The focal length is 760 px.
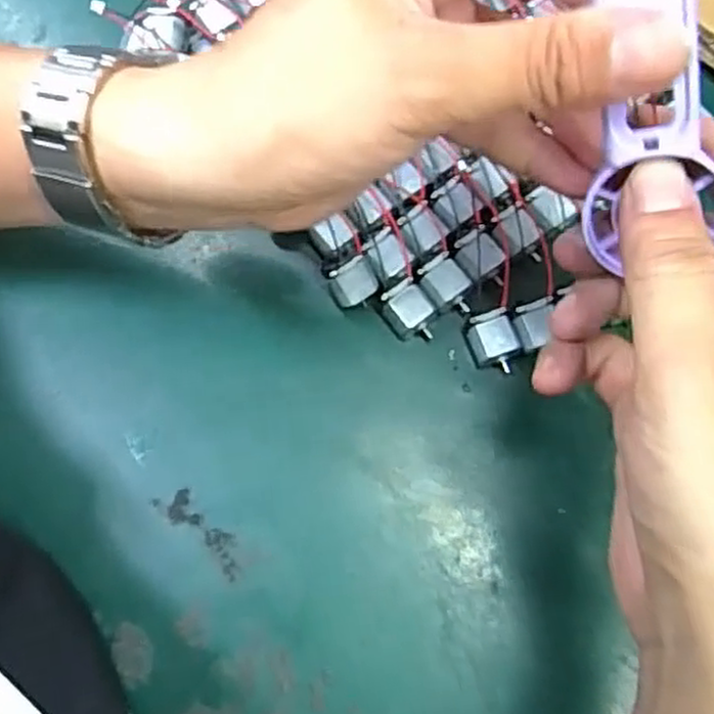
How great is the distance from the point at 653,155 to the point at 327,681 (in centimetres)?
22.5

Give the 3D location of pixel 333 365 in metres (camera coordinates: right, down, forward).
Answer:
(-0.010, 0.004, 0.336)

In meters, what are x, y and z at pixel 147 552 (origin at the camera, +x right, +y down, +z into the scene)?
(-0.086, 0.081, 0.314)

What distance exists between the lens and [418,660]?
30.1 centimetres

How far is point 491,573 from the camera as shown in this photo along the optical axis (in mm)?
310

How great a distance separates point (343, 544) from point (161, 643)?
8.3 centimetres

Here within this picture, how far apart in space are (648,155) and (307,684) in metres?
0.229

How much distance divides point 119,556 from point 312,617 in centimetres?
8.4

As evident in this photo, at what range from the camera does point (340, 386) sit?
1.094 ft

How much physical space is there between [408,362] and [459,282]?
0.136ft

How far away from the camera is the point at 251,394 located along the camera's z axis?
33.1 centimetres

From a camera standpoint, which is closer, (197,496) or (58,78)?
(58,78)

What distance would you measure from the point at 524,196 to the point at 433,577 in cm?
16.9

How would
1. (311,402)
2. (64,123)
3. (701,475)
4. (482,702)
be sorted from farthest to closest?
(311,402) > (482,702) > (64,123) > (701,475)

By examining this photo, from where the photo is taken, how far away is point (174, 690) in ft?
0.983

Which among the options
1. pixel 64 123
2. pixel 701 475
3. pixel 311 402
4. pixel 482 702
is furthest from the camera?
pixel 311 402

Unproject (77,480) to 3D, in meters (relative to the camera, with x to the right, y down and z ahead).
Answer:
(-0.119, 0.052, 0.323)

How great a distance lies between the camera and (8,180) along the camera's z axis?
25.4 centimetres

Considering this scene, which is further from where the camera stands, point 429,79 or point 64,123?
point 64,123

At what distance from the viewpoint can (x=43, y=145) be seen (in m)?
0.220

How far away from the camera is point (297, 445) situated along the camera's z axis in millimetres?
326

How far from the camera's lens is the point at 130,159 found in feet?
0.694

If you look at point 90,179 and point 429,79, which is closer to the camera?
point 429,79
